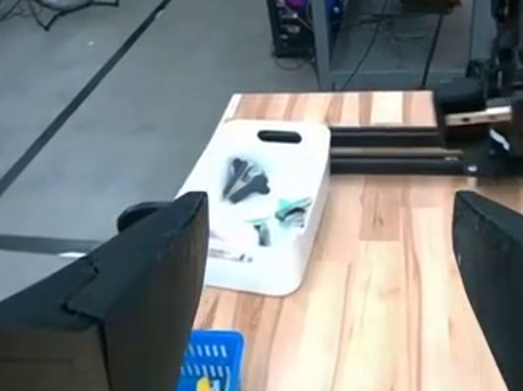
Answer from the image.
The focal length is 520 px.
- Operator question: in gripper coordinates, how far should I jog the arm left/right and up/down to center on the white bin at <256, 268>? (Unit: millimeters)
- It's 40mm to the left and 246mm down.
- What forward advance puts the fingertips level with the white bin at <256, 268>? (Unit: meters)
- The white bin at <256, 268> is 0.323m ahead.
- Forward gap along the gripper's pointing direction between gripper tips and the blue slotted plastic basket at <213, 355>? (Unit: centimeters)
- About 24.5cm.
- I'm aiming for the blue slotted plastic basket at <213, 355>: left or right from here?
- Left for the blue slotted plastic basket at <213, 355>.
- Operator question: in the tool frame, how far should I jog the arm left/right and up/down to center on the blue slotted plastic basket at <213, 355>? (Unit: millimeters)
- Go 72mm to the left and 277mm down.
